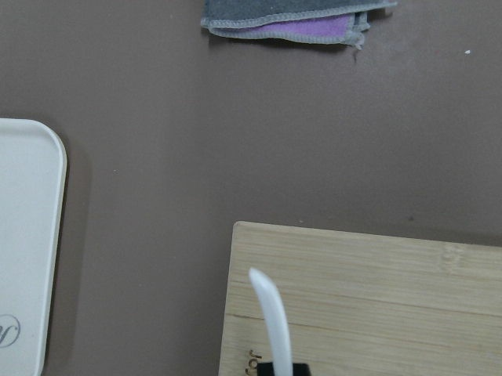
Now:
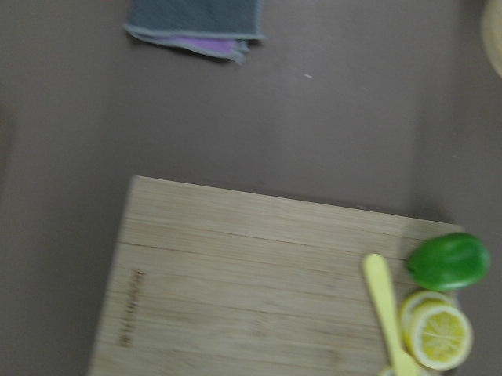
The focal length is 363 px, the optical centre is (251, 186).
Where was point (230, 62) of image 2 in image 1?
[345, 48]
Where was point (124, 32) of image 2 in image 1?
[200, 30]
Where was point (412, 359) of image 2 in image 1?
out of view
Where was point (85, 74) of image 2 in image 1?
[158, 95]
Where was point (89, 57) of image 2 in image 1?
[160, 71]
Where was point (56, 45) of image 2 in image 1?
[118, 62]
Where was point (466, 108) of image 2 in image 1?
out of view
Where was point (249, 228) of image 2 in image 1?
[403, 288]
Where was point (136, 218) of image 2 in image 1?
[242, 282]
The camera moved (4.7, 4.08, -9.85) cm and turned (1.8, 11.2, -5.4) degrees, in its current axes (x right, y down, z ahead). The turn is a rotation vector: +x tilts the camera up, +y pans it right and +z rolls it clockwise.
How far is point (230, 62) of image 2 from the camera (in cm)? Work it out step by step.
Same point in image 1: (345, 48)
Lens distortion: small
With the camera's turn undone = (345, 48) rotated by (-1.8, -11.2, 5.4) degrees = (283, 71)
Disparity in x = 283 - 230 = 53 px
Pixels from centre = 283 - 251 = 32 px
Depth = (focal length × move right - pixels from centre × move ahead) / disparity = (363 × 4.7 - 32 × (-9.85)) / 53 = (1706.1 - (-315.2)) / 53 = 2021.3 / 53 = 38.1 cm
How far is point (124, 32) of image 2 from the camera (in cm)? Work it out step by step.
Same point in image 1: (200, 30)
Lens distortion: small
With the camera's turn undone = (200, 30) rotated by (-1.8, -11.2, 5.4) degrees = (141, 29)
Disparity in x = 141 - 124 = 17 px
Pixels from centre = 141 - 251 = -110 px
Depth = (focal length × move right - pixels from centre × move ahead) / disparity = (363 × 4.7 - (-110) × (-9.85)) / 17 = (1706.1 - 1083.5) / 17 = 622.6 / 17 = 36.6 cm
